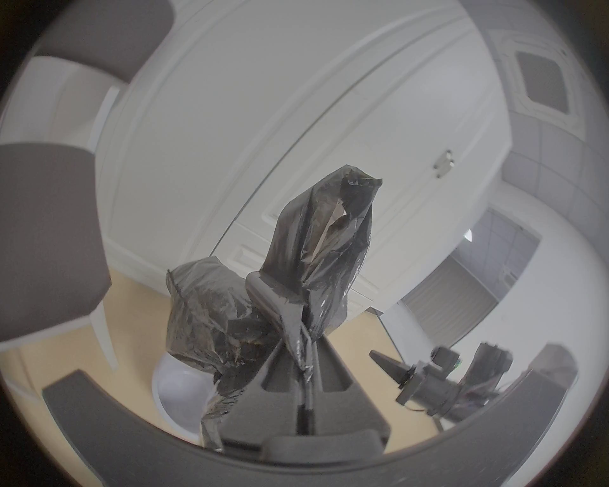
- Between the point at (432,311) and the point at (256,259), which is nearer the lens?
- It looks like the point at (256,259) is nearer.
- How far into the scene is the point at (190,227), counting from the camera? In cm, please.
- About 38.4 centimeters.
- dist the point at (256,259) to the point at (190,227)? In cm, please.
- Close to 21.2 centimeters.
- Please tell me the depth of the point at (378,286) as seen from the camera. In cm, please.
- About 74.5 centimeters.
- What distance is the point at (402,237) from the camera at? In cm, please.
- The point at (402,237) sits about 59.1 centimeters away.
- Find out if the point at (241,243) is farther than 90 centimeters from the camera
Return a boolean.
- false
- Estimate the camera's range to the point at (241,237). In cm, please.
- Roughly 43.8 centimeters from the viewpoint.
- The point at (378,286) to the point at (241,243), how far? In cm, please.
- ~65.1 centimeters
